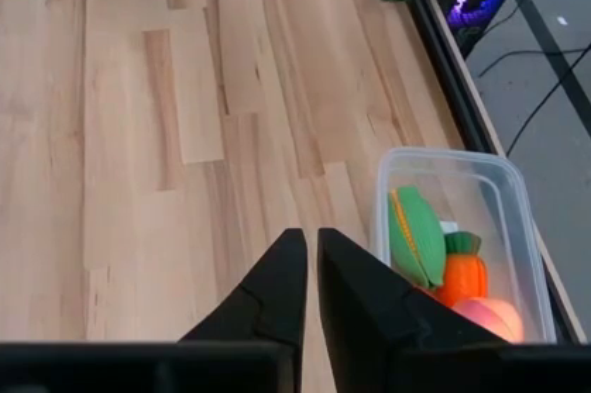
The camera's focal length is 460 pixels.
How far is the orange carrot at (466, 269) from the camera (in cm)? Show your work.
True size ≈ 3.5 cm
Edge pixels: (445, 269), (485, 269)
Size in the image = 485 - 445 = 40 px
Distance from the camera = focal length × true size / size in the image = 460 × 3.5 / 40 = 40.2 cm
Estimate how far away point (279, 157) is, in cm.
46.7
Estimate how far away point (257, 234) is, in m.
0.428
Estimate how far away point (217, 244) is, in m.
0.421
